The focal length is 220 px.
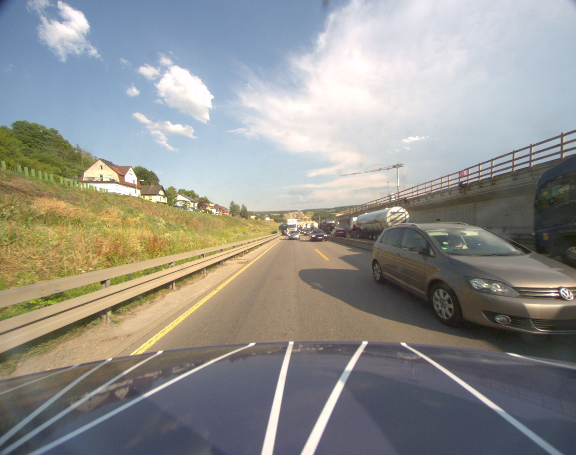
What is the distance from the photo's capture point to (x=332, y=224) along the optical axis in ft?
186

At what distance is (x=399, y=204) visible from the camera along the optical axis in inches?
1221

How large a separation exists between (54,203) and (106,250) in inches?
258

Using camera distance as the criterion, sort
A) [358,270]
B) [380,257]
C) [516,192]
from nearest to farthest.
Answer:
[380,257] < [358,270] < [516,192]

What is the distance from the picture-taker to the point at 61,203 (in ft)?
45.7

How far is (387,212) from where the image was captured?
21.1 meters

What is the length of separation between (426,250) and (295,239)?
29.5 meters

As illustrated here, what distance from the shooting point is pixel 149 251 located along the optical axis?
30.2 ft

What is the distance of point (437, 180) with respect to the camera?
75.3 ft

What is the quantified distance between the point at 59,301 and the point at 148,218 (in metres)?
19.5

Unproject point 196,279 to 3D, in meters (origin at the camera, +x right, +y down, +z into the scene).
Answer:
(-3.11, 1.78, 7.47)

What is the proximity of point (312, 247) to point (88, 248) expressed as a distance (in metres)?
14.2

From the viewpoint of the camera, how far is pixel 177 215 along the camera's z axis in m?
33.4

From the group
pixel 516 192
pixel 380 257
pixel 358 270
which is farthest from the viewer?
pixel 516 192

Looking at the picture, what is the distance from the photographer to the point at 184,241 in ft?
43.2

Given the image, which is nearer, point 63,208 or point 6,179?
point 63,208

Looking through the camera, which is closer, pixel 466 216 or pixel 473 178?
pixel 473 178

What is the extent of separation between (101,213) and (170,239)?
4814mm

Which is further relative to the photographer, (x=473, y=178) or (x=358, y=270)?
(x=473, y=178)

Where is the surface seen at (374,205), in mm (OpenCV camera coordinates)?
(16249, -4147, 40917)

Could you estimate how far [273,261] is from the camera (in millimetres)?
11579

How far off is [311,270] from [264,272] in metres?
1.86

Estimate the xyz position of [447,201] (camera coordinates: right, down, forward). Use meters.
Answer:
(16.02, -2.57, 21.60)
